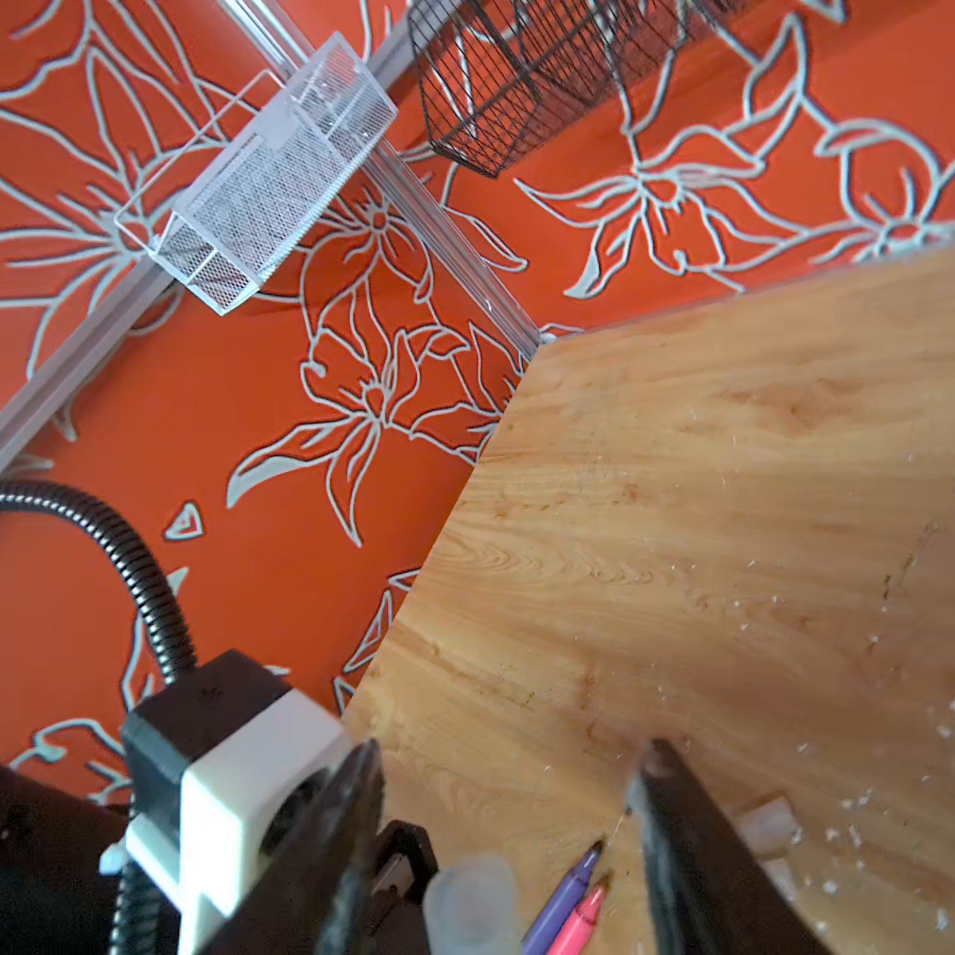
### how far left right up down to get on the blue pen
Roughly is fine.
Right: 40 mm, then down: 305 mm.

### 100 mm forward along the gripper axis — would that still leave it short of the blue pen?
Yes.

